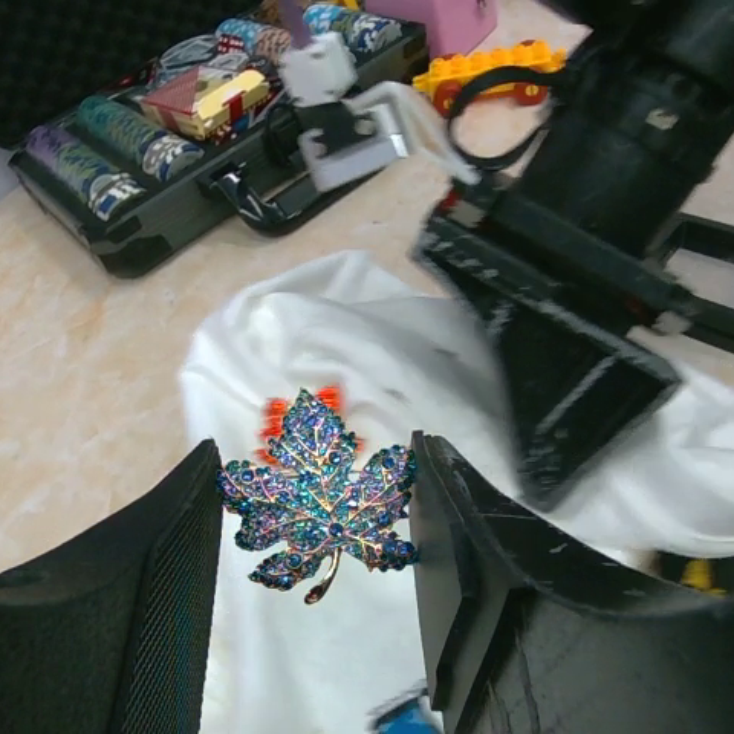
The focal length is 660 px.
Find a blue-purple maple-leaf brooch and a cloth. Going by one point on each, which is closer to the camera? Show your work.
Blue-purple maple-leaf brooch: pixel (321, 497), depth ~ 13.4 cm
Cloth: pixel (386, 337), depth ~ 33.2 cm
Comparison: 13.4 < 33.2
Closer to the camera: blue-purple maple-leaf brooch
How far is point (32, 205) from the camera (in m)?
0.633
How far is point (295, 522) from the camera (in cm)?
13.2
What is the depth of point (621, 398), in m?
0.233
